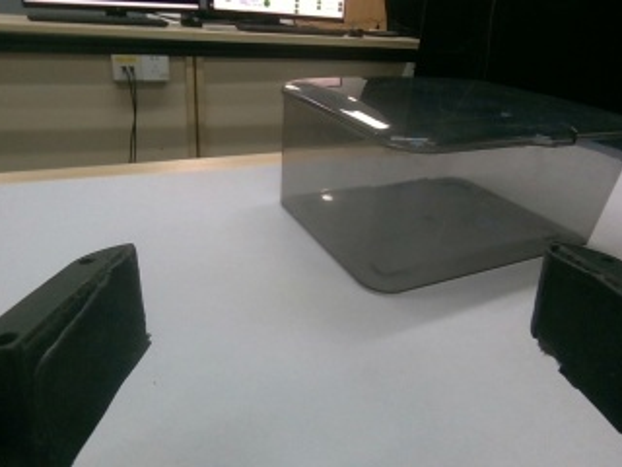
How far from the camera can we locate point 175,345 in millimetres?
217

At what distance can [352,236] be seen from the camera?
0.275 m

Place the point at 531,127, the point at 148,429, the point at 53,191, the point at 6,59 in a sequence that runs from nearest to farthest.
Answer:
the point at 148,429
the point at 531,127
the point at 53,191
the point at 6,59

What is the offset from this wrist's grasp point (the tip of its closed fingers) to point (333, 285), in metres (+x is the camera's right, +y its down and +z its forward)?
(0.009, 0.026, 0.162)

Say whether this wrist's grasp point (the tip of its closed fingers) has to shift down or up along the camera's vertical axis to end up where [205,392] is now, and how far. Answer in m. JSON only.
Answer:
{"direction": "down", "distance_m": 0.066}

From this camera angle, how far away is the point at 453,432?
0.186 meters

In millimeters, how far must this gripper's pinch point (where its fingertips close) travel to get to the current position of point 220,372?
119

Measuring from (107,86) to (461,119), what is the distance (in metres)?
1.320

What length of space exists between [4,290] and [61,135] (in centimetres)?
126.1

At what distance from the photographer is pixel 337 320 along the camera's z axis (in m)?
0.245

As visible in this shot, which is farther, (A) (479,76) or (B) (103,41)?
(A) (479,76)

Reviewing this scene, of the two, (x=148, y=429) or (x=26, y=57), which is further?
(x=26, y=57)

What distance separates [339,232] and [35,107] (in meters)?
1.318

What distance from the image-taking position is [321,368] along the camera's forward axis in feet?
0.694

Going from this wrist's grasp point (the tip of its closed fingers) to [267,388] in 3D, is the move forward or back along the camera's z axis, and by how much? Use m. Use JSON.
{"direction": "forward", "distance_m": 0.084}

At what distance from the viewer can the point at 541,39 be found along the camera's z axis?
126.6cm

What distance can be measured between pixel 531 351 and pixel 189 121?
4.703ft

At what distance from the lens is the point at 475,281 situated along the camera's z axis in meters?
0.295

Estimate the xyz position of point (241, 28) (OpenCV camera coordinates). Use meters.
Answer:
(-0.257, -0.760, 1.552)

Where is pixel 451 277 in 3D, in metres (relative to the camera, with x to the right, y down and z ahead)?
(0.095, 0.030, 0.290)

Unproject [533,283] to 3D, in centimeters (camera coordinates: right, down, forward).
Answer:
(15.4, 3.5, 29.8)

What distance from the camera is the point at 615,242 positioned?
369mm

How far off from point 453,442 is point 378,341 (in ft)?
0.211

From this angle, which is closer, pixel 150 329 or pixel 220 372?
pixel 220 372

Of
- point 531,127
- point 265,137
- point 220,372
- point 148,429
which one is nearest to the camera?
point 148,429

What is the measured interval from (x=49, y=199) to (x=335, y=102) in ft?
0.839

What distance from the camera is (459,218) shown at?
10.42 inches
